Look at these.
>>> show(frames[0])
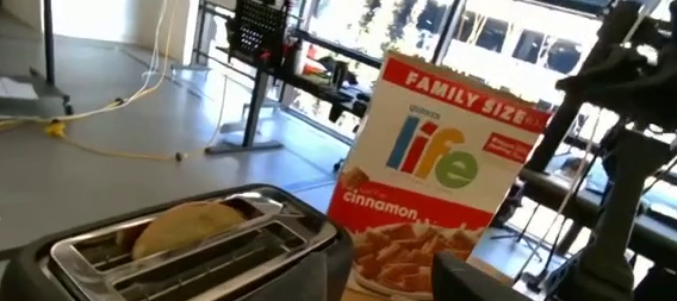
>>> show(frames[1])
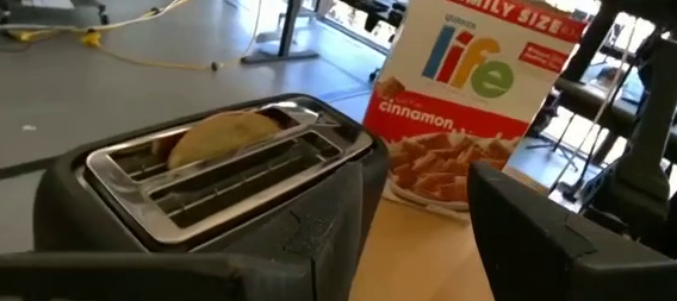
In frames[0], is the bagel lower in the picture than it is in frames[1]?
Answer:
Yes
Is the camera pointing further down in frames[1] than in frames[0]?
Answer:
Yes
